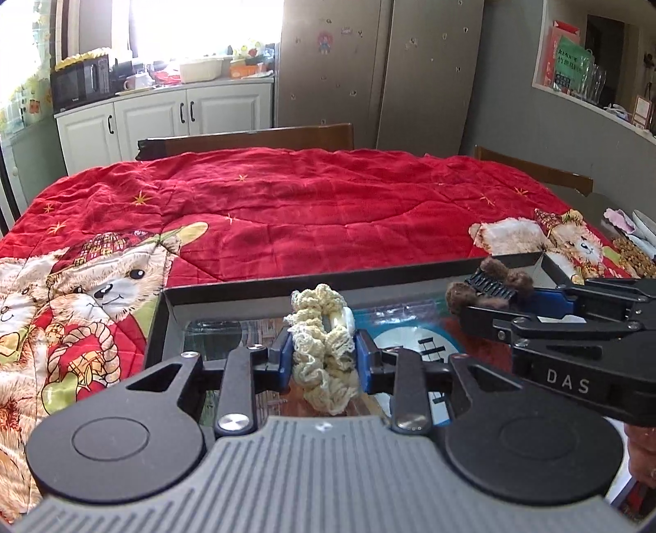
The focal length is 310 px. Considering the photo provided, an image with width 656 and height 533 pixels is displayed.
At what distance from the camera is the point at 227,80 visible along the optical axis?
1.31 metres

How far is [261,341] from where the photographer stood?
0.18 meters

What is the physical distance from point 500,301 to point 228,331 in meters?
0.17

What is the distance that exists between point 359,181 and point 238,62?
4.963ft

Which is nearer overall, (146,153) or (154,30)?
(146,153)

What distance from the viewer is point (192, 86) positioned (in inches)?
50.36

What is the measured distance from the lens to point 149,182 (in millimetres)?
353

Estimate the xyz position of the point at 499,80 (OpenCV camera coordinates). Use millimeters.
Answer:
(802, -831, 1057)

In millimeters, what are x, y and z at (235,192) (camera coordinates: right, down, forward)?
(-104, -79, 340)

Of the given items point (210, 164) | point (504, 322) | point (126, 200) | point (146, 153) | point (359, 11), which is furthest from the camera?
point (359, 11)

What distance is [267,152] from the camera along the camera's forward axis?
16.62 inches

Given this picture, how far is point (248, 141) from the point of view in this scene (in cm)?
57.5

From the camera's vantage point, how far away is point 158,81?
1.32 metres

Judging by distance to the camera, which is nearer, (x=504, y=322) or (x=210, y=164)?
(x=504, y=322)

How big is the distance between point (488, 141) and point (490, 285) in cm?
137.5

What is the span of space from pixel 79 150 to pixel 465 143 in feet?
7.25

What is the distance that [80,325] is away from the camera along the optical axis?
177mm

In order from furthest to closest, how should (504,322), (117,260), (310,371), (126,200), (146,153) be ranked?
(146,153) > (126,200) > (117,260) > (504,322) > (310,371)

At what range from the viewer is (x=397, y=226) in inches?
12.07

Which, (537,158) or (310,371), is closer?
(310,371)

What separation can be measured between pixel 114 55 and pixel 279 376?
6.384ft

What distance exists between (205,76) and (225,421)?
176.0 cm

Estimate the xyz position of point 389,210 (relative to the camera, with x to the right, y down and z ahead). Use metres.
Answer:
(0.073, -0.057, 0.338)
